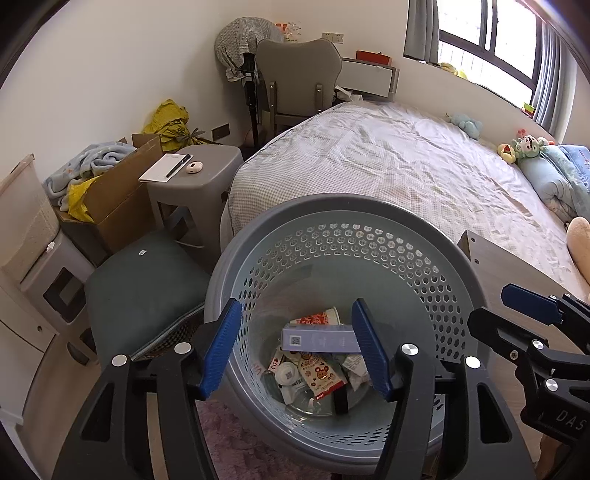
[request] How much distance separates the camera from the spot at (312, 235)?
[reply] about 268 mm
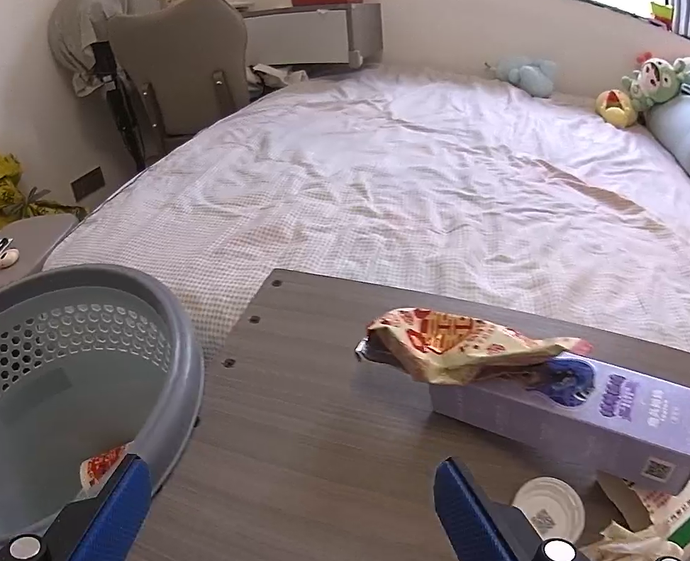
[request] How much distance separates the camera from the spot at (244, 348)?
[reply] about 280 mm
